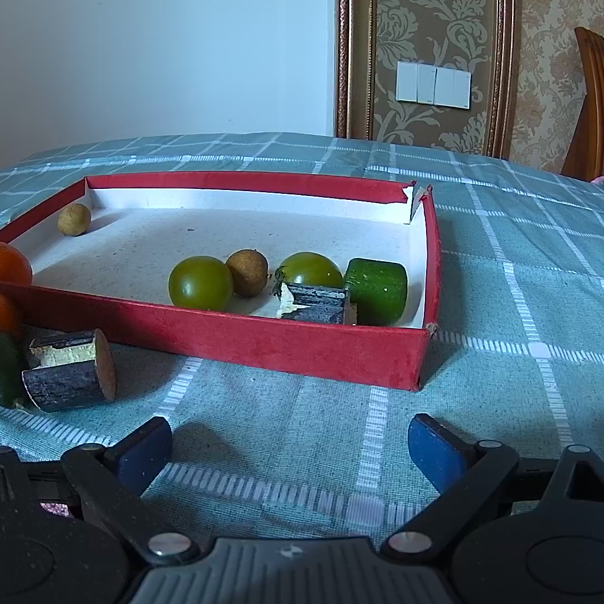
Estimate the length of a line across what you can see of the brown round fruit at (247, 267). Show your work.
Real span ≈ 2.8 cm
Edges: (242, 249), (256, 296)
Apparent span = √((256 - 242)² + (296 - 249)²) = 49 px
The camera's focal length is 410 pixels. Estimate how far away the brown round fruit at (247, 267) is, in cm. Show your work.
Depth = focal length × real span / apparent span = 410 × 2.8 / 49 = 23.4 cm
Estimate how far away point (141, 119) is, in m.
0.830
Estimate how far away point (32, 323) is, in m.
0.214
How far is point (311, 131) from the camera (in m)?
0.877
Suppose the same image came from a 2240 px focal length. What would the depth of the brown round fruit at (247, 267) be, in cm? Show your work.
Depth = focal length × real span / apparent span = 2240 × 2.8 / 49 = 128.0 cm
